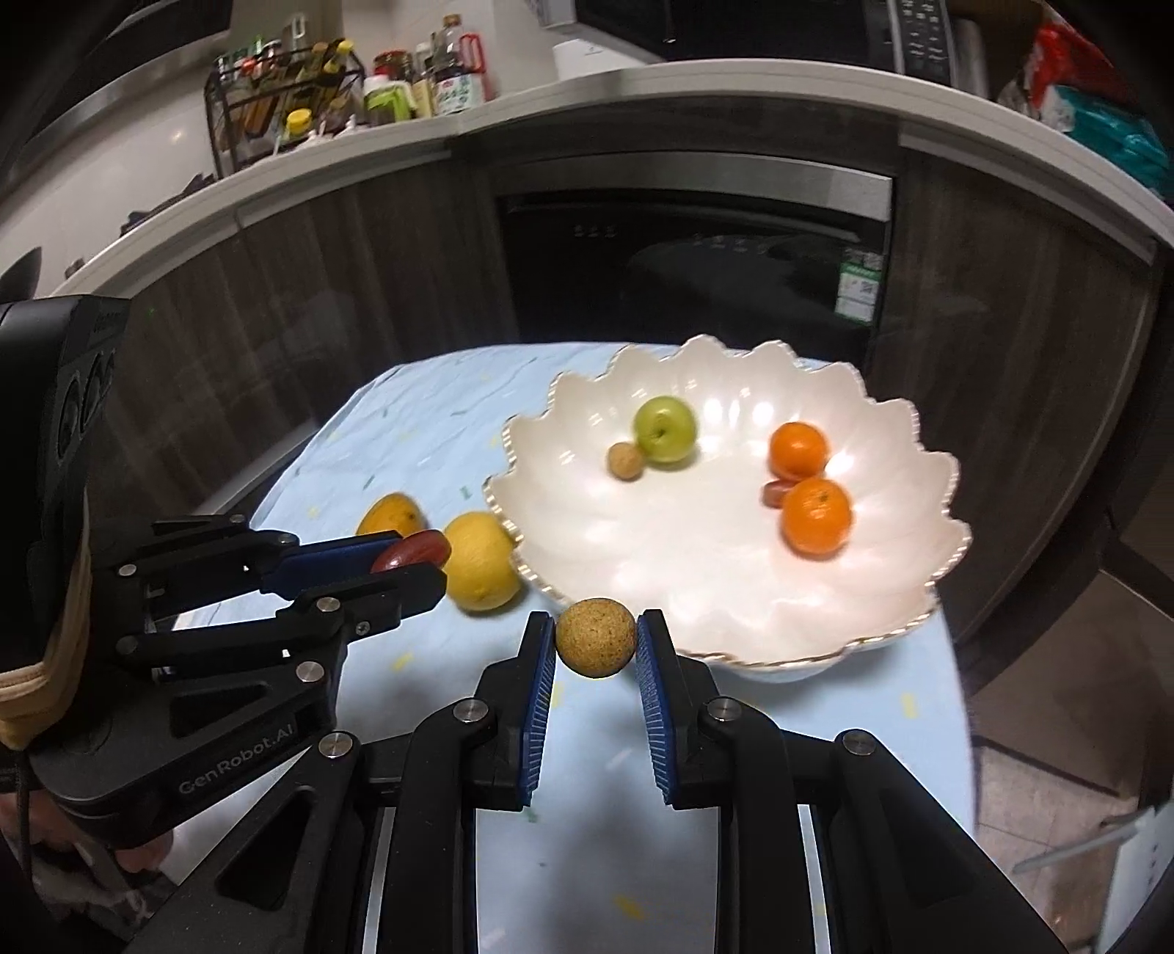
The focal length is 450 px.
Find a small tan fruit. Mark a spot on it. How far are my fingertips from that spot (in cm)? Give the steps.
Where the fingertips would meet: pixel (597, 629), depth ≈ 12.9 cm
Small tan fruit: pixel (594, 636), depth ≈ 11.0 cm
Ahead = object depth − fingertip depth = 11.0 − 12.9 = -1.9 cm
Right of the fingertips ≈ -0.1 cm
Down from the fingertips ≈ -0.4 cm
Distance = √(ahead² + right² + down²) = √((-1.9)² + (-0.1)² + (-0.4)²) = 1.9 cm
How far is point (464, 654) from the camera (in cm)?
24.3
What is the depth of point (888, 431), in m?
0.267
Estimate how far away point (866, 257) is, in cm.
36.3
